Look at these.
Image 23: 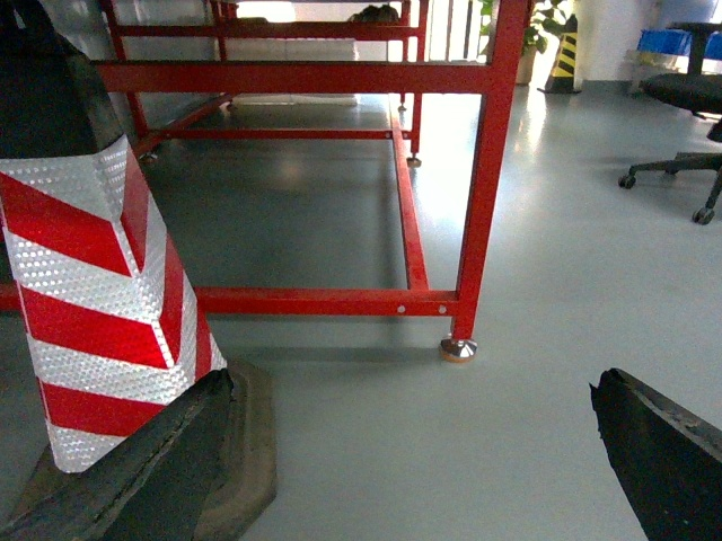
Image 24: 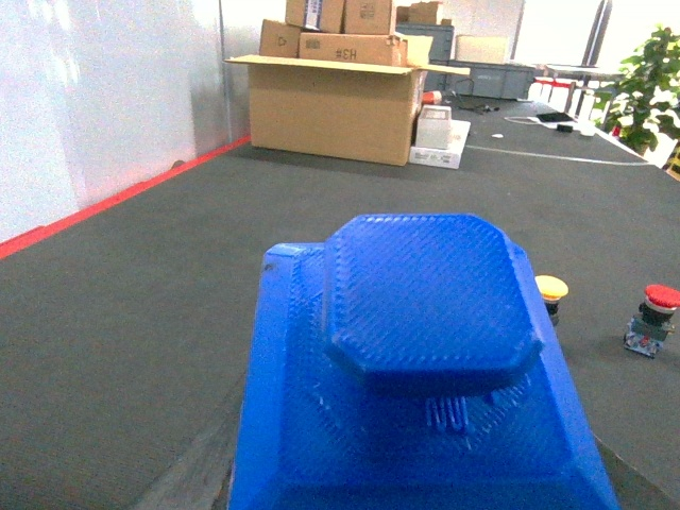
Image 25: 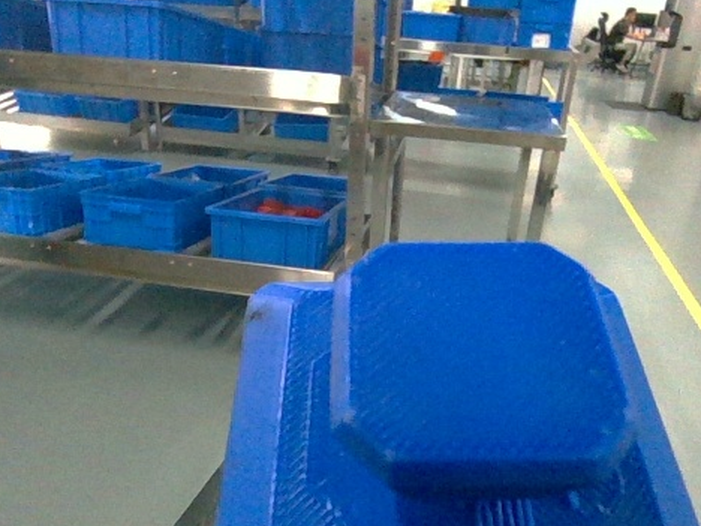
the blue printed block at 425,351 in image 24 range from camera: 6.2 centimetres.
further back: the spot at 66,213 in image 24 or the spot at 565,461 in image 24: The spot at 66,213 in image 24.
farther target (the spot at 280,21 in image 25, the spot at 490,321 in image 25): The spot at 280,21 in image 25.
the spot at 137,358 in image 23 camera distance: 54.1 centimetres.
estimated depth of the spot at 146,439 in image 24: 37.1 centimetres.
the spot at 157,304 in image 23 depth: 54.0 centimetres.
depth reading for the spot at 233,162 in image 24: 113.9 centimetres.
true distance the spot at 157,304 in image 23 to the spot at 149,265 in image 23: 4.8 centimetres.
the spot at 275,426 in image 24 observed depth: 6.4 centimetres.
